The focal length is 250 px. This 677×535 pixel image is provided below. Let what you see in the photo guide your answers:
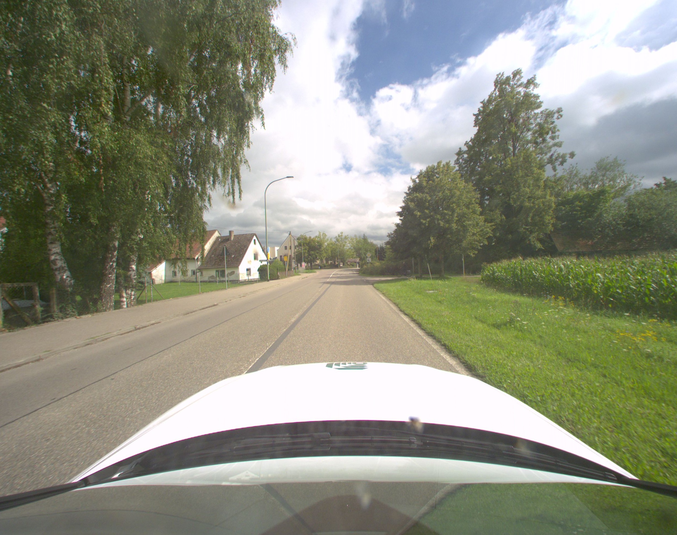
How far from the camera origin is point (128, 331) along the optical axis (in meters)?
6.35

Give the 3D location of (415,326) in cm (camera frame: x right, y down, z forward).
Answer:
(179, 147, 627)

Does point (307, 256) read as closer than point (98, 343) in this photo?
No

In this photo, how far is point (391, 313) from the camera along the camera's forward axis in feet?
26.2

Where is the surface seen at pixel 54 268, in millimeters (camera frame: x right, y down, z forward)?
(-9219, 86, 8082)

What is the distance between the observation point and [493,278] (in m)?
16.2

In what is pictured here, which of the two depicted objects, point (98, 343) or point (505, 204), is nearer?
point (98, 343)

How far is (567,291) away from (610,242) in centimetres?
2518

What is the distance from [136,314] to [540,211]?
3095 cm

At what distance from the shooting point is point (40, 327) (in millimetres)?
6641

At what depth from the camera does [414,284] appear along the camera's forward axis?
15.7m

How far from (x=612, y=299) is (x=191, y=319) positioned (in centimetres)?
1324

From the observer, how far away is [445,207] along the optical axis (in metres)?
20.6

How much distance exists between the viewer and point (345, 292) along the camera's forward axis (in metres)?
14.9

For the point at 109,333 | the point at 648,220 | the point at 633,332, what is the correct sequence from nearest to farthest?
the point at 633,332 < the point at 109,333 < the point at 648,220

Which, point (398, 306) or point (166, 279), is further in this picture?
point (166, 279)

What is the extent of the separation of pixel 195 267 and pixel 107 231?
32089 mm

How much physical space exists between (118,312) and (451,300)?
12.0 meters

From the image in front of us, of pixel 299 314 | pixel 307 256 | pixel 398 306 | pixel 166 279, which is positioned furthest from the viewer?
pixel 307 256

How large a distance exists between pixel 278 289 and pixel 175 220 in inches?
294

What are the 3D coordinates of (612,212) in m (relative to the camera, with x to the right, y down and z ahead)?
(28.72, -5.66, 27.00)

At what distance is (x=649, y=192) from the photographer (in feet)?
95.1

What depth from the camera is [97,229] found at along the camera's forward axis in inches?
329
